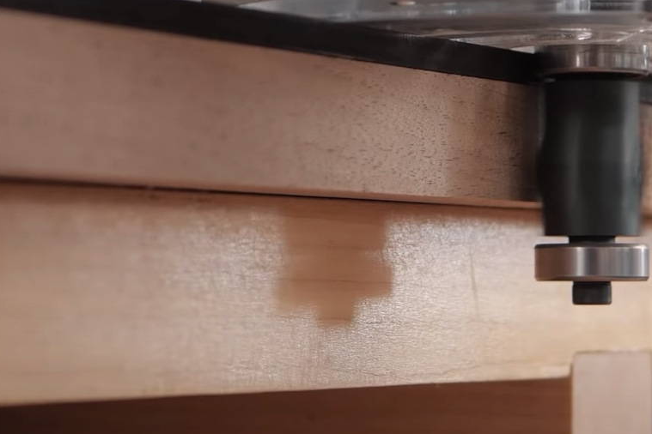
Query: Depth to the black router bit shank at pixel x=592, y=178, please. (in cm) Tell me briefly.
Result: Measured from the camera, the black router bit shank at pixel x=592, y=178 is 48.6 cm away.
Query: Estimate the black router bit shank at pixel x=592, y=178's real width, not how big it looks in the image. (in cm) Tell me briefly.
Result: The black router bit shank at pixel x=592, y=178 has a width of 2.1 cm.
